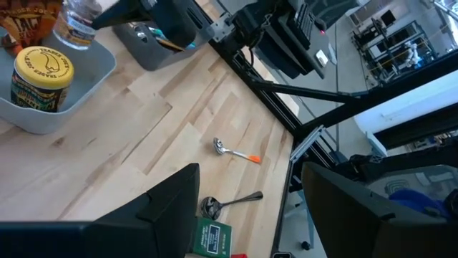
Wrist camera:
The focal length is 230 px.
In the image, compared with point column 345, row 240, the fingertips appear higher.
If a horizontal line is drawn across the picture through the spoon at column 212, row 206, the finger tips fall above it.
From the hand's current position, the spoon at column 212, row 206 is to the left.
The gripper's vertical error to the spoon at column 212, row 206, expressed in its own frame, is 226 millimeters down.
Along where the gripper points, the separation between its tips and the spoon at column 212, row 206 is 264 millimeters.
